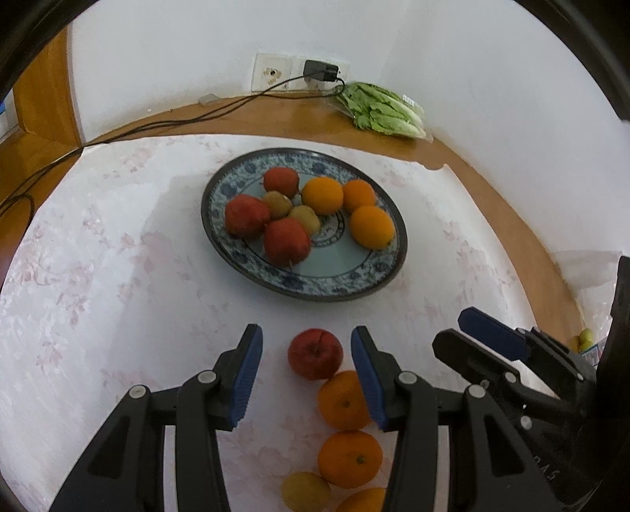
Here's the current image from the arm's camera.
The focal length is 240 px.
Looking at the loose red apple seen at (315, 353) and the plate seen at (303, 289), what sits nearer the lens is the loose red apple.
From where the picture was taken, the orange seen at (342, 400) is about 10.7 cm away.
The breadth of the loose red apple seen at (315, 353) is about 3.0 cm.
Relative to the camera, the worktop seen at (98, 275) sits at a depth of 13.2 cm.
